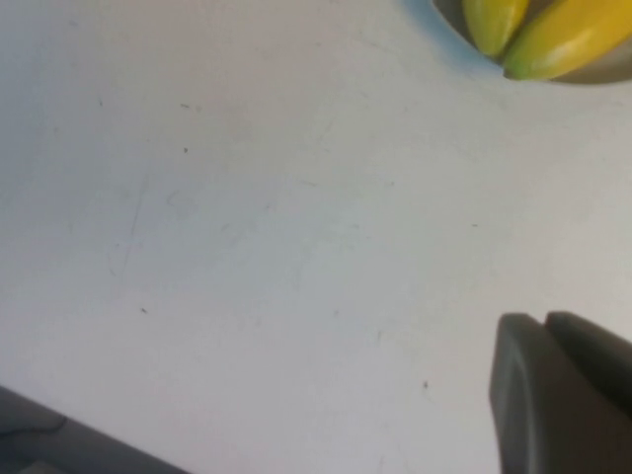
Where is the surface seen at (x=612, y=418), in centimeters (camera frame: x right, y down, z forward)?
(3.9, 2.2, 7.9)

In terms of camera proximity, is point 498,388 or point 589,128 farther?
point 589,128

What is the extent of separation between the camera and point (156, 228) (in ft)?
1.16

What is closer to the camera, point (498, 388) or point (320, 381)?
point (498, 388)

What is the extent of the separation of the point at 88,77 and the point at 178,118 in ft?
0.19

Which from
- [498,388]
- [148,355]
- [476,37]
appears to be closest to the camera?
[498,388]

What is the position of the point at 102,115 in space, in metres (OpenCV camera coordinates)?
(-0.124, -0.079, 0.354)

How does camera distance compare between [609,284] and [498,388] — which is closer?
[498,388]

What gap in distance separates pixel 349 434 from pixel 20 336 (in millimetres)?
205

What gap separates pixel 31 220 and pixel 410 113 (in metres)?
0.23

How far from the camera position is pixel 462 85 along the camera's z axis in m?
0.33

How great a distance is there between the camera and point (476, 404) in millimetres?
337

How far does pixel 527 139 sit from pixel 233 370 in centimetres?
21.0

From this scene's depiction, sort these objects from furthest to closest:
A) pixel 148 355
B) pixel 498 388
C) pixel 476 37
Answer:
pixel 148 355 > pixel 476 37 > pixel 498 388

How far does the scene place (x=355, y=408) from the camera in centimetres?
34.5

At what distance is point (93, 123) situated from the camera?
0.35 meters

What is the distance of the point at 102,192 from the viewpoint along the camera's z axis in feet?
1.17

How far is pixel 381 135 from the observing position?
33.6cm

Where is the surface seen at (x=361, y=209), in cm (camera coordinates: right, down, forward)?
(2.7, -2.3, 33.9)

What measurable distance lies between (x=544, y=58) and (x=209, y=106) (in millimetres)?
180

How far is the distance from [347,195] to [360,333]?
3.13 inches

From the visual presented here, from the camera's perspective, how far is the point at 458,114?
0.33 m

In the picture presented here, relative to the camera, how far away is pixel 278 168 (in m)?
0.34
